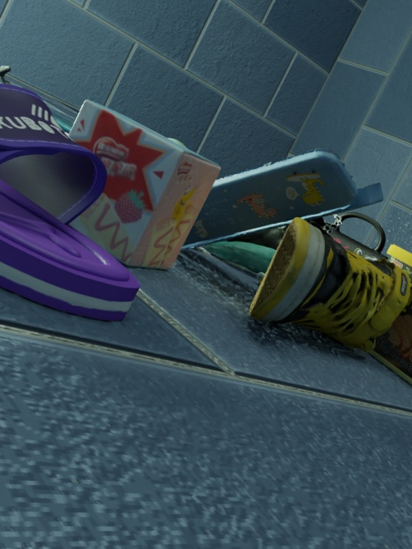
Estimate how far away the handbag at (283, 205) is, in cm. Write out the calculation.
Opposite edges: (226, 220), (355, 184)
True size parallel to the image plane ≈ 16.8 cm
Apparent size = sqrt((355 - 226)^2 + (220 - 184)^2) = 134 px
Focal length ≈ 750 px
Distance = focal length * true size / apparent size = 750 * 16.8 / 134 = 94.0 cm
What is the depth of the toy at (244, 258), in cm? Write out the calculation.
Opposite edges: (204, 245), (269, 263)
True size parallel to the image plane ≈ 7.7 cm
Apparent size = sqrt((269 - 204)^2 + (263 - 245)^2) = 67 px
Distance = focal length * true size / apparent size = 750 * 7.7 / 67 = 86.2 cm
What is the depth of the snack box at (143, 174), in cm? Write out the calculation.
Opposite edges: (69, 134), (204, 202)
True size parallel to the image plane ≈ 11.7 cm
Apparent size = sqrt((204 - 69)^2 + (202 - 134)^2) = 151 px
Distance = focal length * true size / apparent size = 750 * 11.7 / 151 = 58.1 cm
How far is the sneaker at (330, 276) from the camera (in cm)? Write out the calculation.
Opposite edges: (270, 261), (394, 322)
True size parallel to the image plane ≈ 11.3 cm
Apparent size = sqrt((394 - 270)^2 + (322 - 261)^2) = 138 px
Distance = focal length * true size / apparent size = 750 * 11.3 / 138 = 61.4 cm
